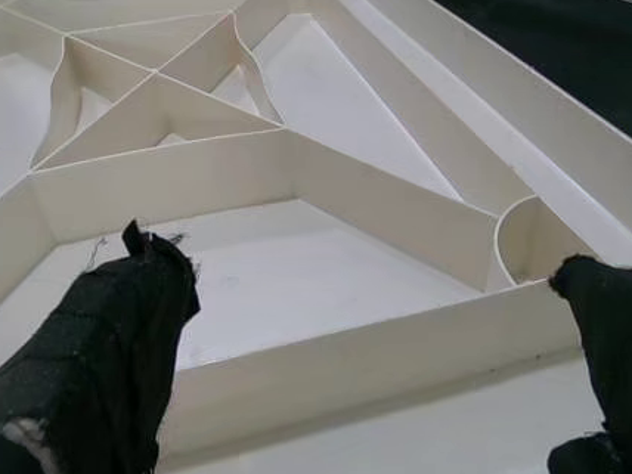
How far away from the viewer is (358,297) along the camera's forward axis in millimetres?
197

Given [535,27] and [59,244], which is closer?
[59,244]

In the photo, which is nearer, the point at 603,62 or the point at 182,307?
the point at 182,307

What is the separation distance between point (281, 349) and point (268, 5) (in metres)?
0.330

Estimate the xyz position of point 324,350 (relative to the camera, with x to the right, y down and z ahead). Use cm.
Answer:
(0.2, 2.7, 14.3)

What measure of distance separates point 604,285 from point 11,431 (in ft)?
0.260

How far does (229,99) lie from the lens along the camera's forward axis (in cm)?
32.5

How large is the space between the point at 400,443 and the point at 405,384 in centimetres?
1.5

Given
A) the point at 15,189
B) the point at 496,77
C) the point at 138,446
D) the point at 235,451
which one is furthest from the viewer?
the point at 496,77

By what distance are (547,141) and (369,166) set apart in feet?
0.298

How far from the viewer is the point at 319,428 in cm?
15.7

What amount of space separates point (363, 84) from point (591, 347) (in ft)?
0.885

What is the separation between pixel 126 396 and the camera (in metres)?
0.076

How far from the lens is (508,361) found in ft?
0.545

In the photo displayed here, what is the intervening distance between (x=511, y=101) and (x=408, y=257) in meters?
0.110

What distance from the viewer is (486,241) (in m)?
0.187

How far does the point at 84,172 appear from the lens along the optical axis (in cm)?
21.7

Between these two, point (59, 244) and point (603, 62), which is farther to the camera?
point (603, 62)

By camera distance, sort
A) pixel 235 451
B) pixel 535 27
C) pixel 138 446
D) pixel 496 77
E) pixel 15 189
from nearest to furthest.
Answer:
pixel 138 446, pixel 235 451, pixel 15 189, pixel 496 77, pixel 535 27

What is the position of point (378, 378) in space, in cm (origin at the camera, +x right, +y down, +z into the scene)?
(1.6, 3.6, 15.6)

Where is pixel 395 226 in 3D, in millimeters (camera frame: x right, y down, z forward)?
(28, -4, 214)

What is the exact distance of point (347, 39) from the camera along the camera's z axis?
373 millimetres

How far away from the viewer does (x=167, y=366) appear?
92 millimetres
